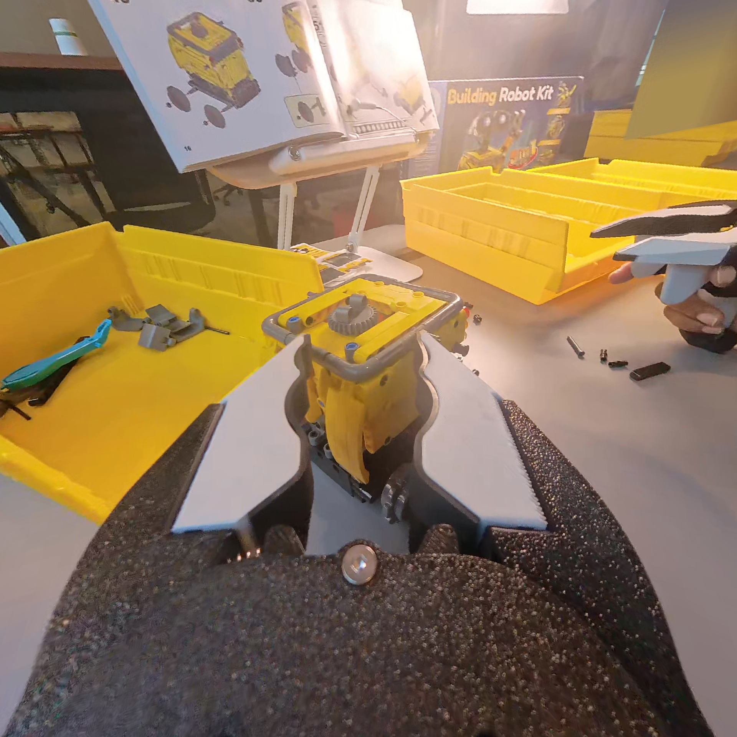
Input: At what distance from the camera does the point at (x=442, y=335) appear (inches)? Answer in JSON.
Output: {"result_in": 6.9}
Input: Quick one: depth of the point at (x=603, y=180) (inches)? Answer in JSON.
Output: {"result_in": 23.8}
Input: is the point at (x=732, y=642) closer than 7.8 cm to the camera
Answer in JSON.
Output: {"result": false}
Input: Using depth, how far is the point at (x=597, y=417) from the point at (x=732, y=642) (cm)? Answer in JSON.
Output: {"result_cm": 13.8}
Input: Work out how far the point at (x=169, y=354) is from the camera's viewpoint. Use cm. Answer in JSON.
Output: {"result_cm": 32.2}
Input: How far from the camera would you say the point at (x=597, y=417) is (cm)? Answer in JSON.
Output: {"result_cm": 24.9}
